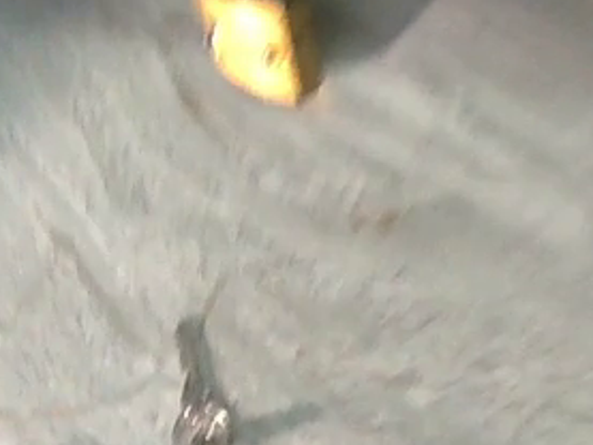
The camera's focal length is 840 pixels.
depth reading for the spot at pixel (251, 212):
8 in
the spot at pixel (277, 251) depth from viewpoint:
8 in
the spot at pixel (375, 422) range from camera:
7 in
